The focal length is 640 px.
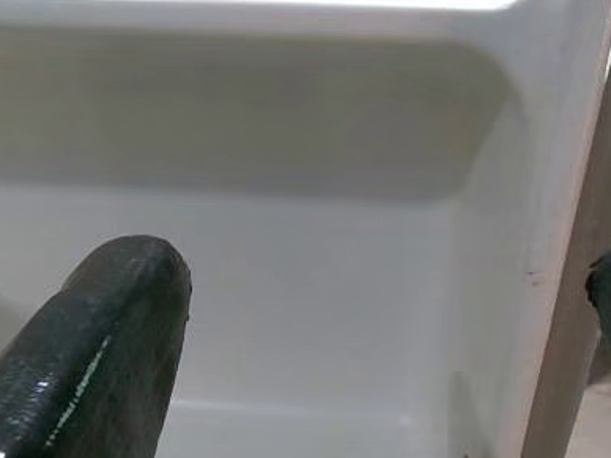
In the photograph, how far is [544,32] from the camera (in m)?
0.133

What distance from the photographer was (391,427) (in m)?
0.277

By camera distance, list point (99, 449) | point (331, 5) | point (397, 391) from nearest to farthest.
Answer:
1. point (99, 449)
2. point (331, 5)
3. point (397, 391)

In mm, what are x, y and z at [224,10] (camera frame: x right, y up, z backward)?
(-17, 47, -139)

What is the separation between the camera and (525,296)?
0.165m

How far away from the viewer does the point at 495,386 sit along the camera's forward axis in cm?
19.0

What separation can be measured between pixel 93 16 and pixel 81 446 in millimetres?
109

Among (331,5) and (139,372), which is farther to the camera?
(331,5)

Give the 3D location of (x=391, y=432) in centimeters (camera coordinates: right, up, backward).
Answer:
(3.8, -8.9, -27.7)

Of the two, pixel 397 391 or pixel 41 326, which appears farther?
pixel 397 391

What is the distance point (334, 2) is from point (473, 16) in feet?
0.097

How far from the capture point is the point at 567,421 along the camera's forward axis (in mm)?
284

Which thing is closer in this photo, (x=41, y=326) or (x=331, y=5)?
(x=41, y=326)

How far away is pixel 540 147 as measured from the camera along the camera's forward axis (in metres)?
0.146

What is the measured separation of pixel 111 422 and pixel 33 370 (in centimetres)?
1.0

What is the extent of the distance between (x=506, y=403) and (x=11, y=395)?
155 mm

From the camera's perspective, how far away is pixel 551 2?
0.131 meters

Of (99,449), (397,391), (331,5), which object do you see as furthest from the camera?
(397,391)

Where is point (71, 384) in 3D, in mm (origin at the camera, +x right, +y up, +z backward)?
(-23, -15, -64)

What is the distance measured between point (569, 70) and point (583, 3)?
1.4 centimetres

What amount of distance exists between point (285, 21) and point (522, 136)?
62 millimetres

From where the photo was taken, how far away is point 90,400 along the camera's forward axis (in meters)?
0.065

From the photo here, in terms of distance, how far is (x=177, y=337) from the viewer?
0.310 feet
